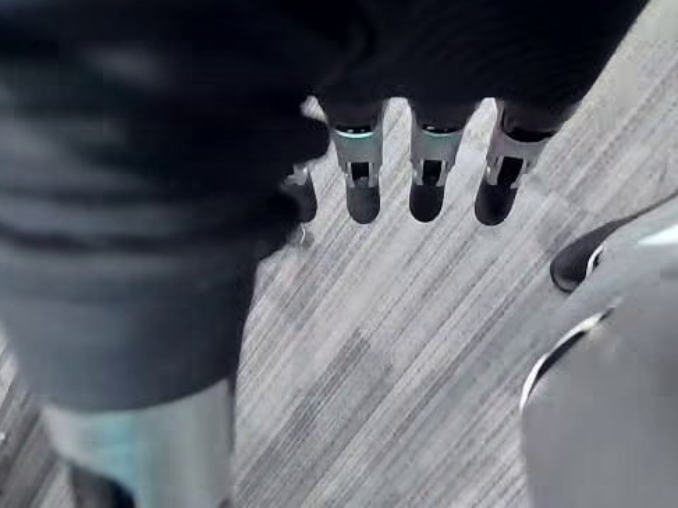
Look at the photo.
Query: Of the spot at 119,365 and the spot at 533,224, which sits deeper in the scene? Format: JSON
Result: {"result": "spot at 533,224"}
Query: Give me the range from the camera to the spot at 603,447. (in centimetres) Format: JSON
Result: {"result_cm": 18}
Query: What's the camera's distance to the spot at 444,496, in centimetres? Format: JSON
Result: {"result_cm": 56}
Query: The spot at 351,409 is it farther from camera than the spot at 481,63? Format: JSON
Result: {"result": true}
Query: Straight-line distance, the spot at 119,365 to the spot at 533,224, in centimetres? Format: JSON
Result: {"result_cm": 58}
